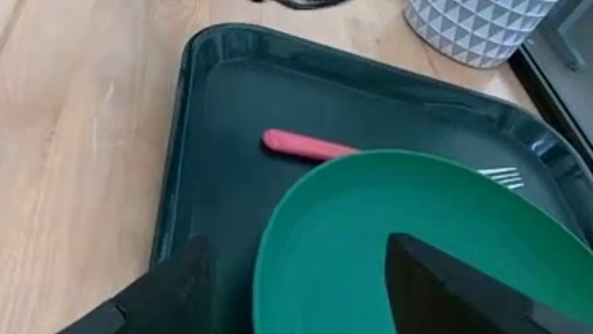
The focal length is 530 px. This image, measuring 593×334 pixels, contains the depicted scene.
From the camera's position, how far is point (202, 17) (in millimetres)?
440

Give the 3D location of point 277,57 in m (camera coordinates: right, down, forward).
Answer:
(-0.016, -0.088, 0.427)

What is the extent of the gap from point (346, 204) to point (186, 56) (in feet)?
0.492

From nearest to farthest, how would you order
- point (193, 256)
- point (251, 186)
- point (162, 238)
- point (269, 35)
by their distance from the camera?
point (193, 256), point (162, 238), point (251, 186), point (269, 35)

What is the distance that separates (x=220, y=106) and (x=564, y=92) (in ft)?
9.122

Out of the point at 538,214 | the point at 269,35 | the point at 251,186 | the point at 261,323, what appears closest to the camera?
the point at 261,323

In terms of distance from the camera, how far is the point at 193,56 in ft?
1.183

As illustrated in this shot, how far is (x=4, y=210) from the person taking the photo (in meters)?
0.250

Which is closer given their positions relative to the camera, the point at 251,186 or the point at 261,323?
the point at 261,323

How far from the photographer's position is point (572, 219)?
44.3 cm

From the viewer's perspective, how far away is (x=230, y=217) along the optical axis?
11.98 inches

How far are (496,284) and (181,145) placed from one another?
23.8 centimetres

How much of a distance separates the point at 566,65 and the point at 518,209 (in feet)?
9.884

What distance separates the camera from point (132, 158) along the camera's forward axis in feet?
1.004

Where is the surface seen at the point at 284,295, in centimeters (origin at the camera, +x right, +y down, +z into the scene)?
(-0.7, 6.4, 26.3)

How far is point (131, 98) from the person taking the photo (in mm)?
340

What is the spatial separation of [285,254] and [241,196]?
6.0 cm

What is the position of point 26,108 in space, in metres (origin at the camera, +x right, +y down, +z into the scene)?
(-0.160, -0.035, 0.299)

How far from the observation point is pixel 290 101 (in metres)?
0.404

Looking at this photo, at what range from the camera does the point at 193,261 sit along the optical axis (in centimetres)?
8.9

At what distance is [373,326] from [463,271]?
0.207m

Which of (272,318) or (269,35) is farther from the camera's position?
(269,35)

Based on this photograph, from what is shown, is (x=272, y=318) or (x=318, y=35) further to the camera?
(x=318, y=35)
